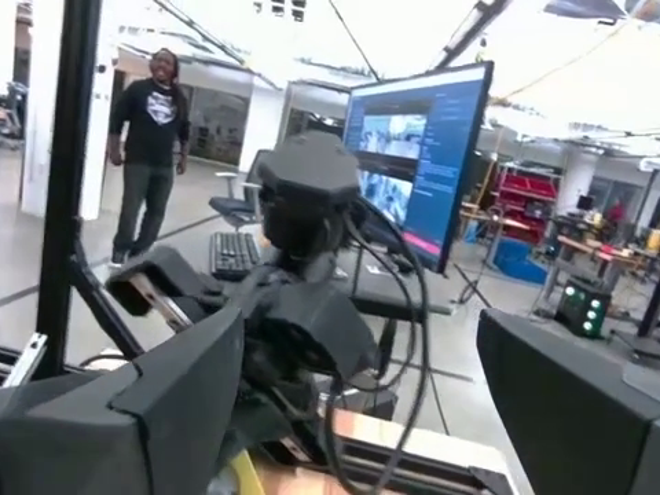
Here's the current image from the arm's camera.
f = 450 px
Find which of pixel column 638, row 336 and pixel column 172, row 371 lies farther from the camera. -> pixel column 638, row 336
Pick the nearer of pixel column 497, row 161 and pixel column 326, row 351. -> pixel column 326, row 351
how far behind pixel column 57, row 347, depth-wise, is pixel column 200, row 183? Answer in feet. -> 15.5
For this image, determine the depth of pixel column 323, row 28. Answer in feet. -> 16.3
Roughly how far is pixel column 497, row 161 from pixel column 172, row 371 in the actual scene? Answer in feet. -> 19.2
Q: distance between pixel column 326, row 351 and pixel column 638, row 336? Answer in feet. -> 16.9
